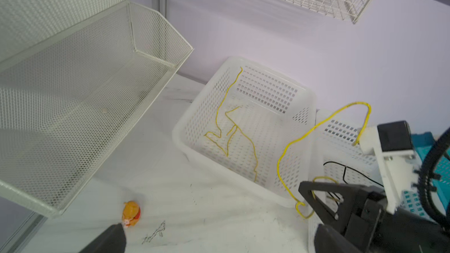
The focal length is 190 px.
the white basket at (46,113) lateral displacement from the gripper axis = 25 cm to the left
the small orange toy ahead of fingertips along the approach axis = 17 cm
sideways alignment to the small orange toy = 15 cm to the left
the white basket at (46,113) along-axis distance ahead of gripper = 19 cm
